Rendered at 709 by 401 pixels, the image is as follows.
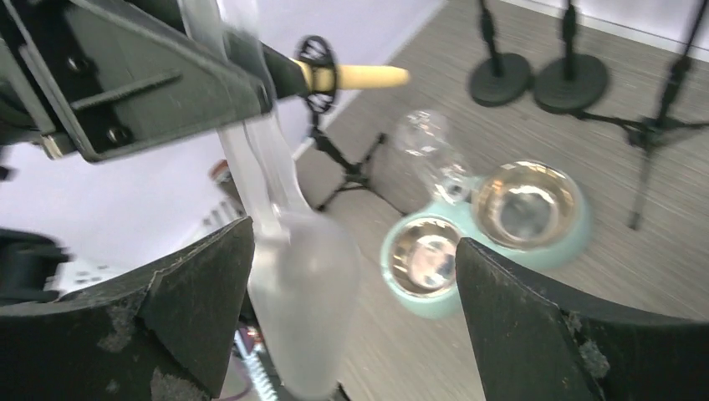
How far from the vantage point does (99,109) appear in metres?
0.15

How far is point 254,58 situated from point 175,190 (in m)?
0.71

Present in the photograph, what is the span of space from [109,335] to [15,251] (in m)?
0.47

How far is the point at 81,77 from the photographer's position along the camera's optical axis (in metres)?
0.15

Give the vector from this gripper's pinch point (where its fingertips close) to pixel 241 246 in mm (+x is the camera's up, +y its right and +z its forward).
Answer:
(-2, -46, 4)

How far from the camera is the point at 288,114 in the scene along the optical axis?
81.8cm

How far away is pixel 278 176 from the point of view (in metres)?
0.17

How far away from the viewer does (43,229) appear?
2.200ft

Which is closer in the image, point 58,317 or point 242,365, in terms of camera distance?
point 58,317

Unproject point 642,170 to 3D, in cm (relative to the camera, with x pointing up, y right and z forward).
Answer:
(4.2, 38.7, 48.5)

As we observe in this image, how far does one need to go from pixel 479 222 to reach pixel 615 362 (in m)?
0.47

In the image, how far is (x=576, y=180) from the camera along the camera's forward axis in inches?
20.44

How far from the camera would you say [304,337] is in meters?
0.18

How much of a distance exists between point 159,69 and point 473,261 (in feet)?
0.46

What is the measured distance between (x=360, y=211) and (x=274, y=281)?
503mm

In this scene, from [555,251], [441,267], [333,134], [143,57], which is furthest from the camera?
[333,134]

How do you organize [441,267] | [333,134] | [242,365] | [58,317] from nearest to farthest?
1. [58,317]
2. [441,267]
3. [242,365]
4. [333,134]

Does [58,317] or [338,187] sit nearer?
[58,317]

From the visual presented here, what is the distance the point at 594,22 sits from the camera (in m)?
0.61

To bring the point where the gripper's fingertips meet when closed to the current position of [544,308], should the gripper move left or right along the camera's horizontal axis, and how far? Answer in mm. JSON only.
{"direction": "right", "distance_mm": 46}

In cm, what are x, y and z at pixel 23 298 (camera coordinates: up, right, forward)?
(-10.6, -36.2, 39.0)

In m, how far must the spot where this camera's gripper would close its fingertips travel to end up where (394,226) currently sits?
0.48

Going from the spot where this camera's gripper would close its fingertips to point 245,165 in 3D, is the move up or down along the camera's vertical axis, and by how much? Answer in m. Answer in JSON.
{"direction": "up", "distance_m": 0.033}

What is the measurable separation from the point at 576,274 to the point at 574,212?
8.4cm

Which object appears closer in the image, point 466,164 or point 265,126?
point 265,126

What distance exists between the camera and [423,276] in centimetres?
54.4

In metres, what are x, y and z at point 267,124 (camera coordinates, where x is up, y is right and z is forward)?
(0.035, -0.040, 0.164)
